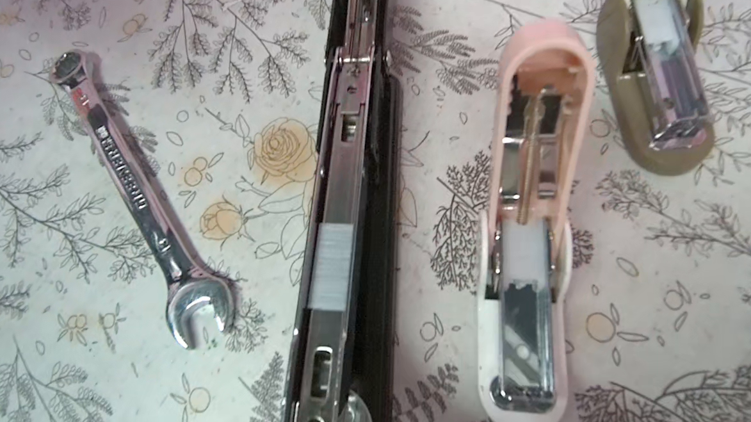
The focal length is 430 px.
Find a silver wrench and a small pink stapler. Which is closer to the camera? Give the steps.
Silver wrench: at (200, 288), depth ≈ 16.8 cm
Small pink stapler: at (545, 72), depth ≈ 10.5 cm
Compare the depths: 10.5 < 16.8
Closer: small pink stapler
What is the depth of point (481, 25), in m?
0.195
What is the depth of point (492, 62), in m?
0.188
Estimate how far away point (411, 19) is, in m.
0.203
